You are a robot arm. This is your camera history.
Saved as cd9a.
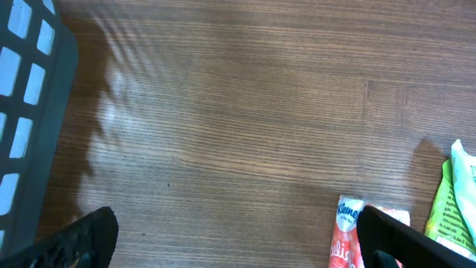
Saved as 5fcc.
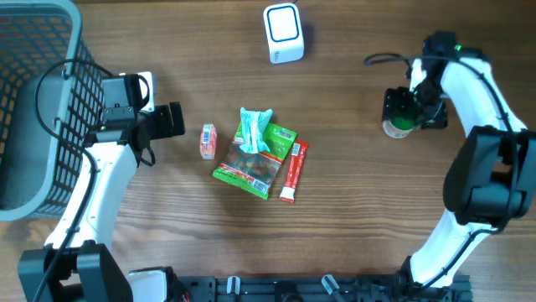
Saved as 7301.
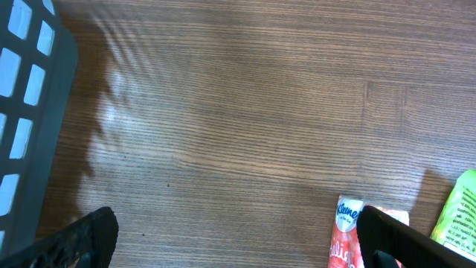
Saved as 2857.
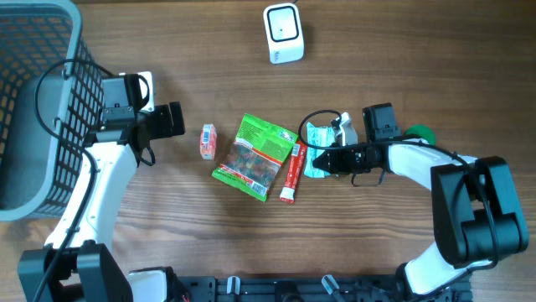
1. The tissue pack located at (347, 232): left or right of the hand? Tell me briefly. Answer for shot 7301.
Pretty sure it's right.
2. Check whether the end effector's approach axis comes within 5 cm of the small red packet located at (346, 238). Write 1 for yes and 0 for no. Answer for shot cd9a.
0
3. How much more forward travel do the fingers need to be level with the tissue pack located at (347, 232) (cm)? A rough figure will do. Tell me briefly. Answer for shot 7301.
6 cm along the approach axis.
